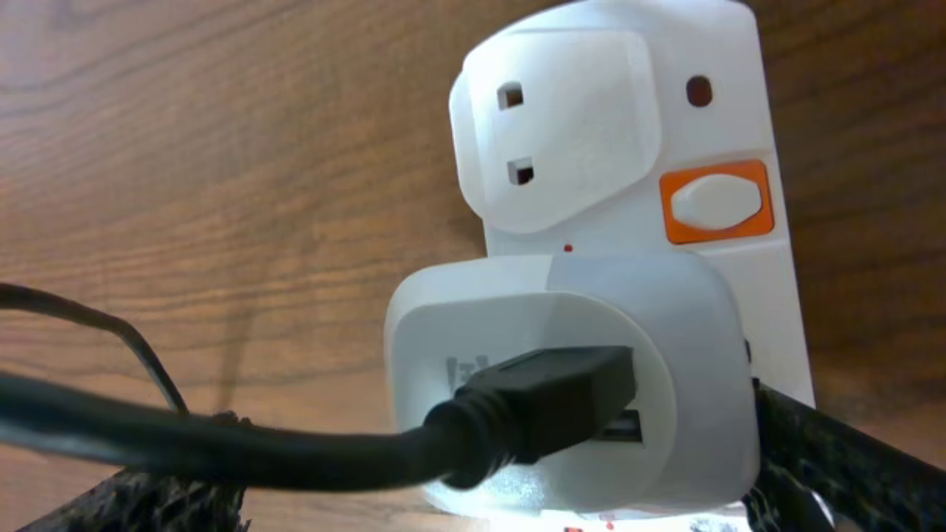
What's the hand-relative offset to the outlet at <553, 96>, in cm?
Right: 1.9 cm, up: 6.0 cm, forward: 4.4 cm.
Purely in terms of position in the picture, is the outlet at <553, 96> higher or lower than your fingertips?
Higher.
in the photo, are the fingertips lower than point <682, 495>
No.
